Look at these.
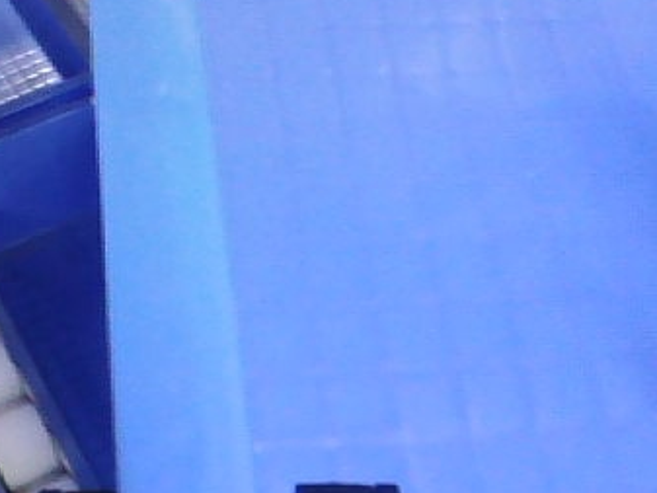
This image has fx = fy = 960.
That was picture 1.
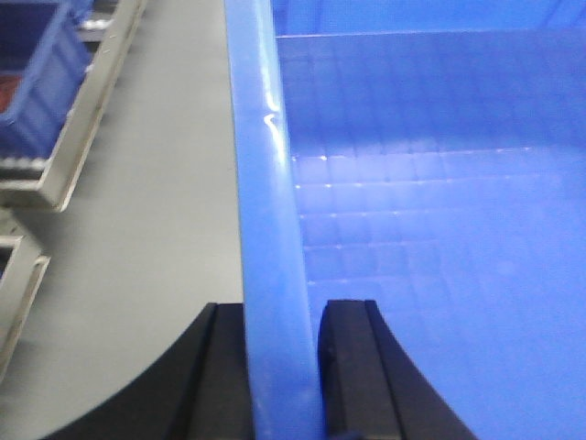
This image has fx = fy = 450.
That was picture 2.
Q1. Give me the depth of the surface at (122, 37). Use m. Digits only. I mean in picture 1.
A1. 0.133

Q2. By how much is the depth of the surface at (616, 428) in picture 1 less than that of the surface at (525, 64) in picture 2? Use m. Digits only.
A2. 0.166

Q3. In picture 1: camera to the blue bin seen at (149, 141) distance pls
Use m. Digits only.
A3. 0.127

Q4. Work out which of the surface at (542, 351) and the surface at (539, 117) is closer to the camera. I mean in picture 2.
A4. surface at (542, 351)

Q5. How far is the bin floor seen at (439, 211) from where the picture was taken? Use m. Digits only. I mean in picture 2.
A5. 0.273

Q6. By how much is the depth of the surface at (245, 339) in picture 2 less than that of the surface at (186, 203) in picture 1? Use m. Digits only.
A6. 0.030

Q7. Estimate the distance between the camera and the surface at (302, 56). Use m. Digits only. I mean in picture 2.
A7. 0.351

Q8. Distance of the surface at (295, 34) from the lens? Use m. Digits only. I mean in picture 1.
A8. 0.329

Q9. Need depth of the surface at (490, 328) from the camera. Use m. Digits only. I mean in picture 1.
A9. 0.284

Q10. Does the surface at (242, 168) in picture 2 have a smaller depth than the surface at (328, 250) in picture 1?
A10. yes

